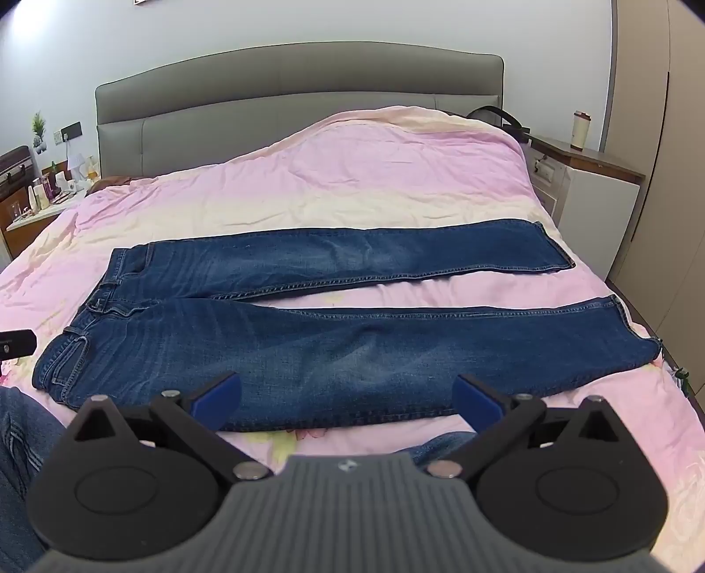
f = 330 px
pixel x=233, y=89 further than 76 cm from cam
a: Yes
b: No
a: Yes
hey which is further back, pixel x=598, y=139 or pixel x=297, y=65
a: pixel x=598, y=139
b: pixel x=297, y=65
a: pixel x=598, y=139
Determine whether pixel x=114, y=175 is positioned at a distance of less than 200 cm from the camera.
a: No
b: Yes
b: Yes
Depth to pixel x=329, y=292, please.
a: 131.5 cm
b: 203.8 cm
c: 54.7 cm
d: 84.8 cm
c: 54.7 cm
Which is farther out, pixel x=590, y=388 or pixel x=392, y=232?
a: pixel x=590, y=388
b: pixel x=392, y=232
b: pixel x=392, y=232
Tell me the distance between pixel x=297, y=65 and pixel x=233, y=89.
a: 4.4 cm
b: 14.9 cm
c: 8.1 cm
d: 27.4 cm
d: 27.4 cm
